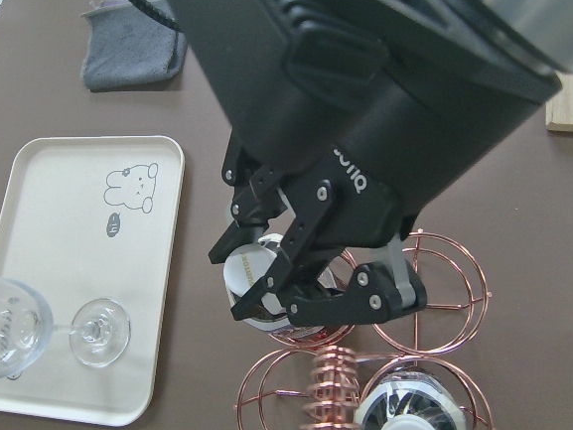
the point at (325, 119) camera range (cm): 11
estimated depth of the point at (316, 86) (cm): 10
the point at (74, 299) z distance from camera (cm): 51
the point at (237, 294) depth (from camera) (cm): 26
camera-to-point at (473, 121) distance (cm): 15
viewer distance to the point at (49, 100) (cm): 59
